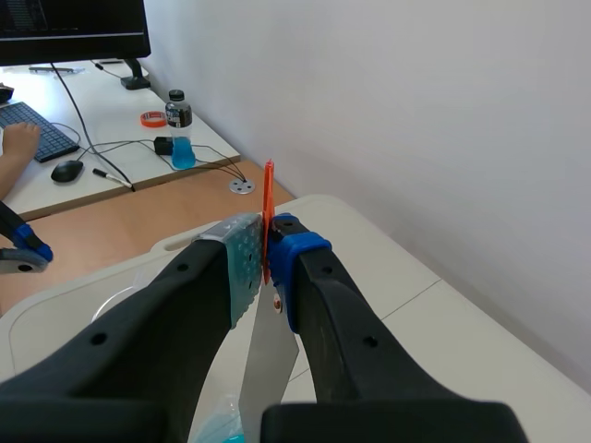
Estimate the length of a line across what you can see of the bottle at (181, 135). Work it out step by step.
Actual span ~ 22.7 cm
Edge pixels: (176, 89), (186, 168)
Span in the image = sqrt((186 - 176)**2 + (168 - 89)**2) = 80 px
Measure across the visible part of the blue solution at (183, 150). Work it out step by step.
Actual span ~ 9.4 cm
Edge pixels: (183, 137), (183, 169)
Span in the image = 169 - 137 = 32 px
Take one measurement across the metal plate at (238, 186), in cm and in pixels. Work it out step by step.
Actual span ~ 7.1 cm
Edge pixels: (229, 186), (254, 186)
Span in the image = 254 - 229 = 25 px
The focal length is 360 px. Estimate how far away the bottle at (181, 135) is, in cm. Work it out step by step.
Depth = focal length * actual span / span in the image = 360 * 22.7 / 80 = 102.2 cm
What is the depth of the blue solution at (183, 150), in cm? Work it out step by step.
Depth = focal length * actual span / span in the image = 360 * 9.4 / 32 = 105.8 cm
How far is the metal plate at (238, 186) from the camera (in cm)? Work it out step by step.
Depth = focal length * actual span / span in the image = 360 * 7.1 / 25 = 102.2 cm
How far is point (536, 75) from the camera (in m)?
0.470
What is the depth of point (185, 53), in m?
1.289
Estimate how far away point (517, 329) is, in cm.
61.3
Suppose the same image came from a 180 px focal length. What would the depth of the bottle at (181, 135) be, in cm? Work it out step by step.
Depth = focal length * actual span / span in the image = 180 * 22.7 / 80 = 51.1 cm
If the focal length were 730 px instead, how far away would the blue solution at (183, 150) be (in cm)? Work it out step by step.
Depth = focal length * actual span / span in the image = 730 * 9.4 / 32 = 214.4 cm
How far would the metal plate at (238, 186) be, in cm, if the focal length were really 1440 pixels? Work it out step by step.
Depth = focal length * actual span / span in the image = 1440 * 7.1 / 25 = 409.0 cm
